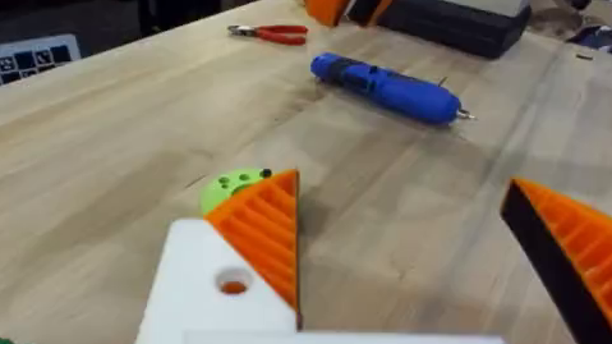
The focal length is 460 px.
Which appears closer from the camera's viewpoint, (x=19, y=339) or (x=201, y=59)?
(x=19, y=339)

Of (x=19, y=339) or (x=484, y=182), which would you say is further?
(x=484, y=182)

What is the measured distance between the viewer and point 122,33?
3.066 m

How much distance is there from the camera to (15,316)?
31.7cm

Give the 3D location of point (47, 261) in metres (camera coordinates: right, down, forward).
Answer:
(-0.201, 0.070, 0.357)

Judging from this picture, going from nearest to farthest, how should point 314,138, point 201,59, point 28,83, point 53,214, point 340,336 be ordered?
point 340,336, point 53,214, point 314,138, point 28,83, point 201,59

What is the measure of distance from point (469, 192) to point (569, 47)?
0.541 metres

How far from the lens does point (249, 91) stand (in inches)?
24.09

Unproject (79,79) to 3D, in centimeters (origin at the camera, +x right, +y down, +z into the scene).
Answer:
(-29.5, -12.0, 59.7)

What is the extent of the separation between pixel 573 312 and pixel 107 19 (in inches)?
141.90

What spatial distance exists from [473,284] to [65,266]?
1.053ft

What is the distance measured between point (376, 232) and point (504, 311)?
11.7 cm

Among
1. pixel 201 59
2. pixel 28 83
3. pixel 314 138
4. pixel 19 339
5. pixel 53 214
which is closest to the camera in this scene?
pixel 19 339

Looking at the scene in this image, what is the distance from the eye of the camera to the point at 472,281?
37.9 centimetres

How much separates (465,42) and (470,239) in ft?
1.517

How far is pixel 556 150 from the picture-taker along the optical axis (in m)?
0.556

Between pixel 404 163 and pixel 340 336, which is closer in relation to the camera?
pixel 340 336

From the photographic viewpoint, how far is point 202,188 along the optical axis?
444 mm

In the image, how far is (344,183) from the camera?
1.536 ft

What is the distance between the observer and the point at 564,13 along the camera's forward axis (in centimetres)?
121.4

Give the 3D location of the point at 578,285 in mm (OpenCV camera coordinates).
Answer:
(90, 38, 157)

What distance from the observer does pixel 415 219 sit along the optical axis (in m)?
0.435

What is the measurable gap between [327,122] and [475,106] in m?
0.212
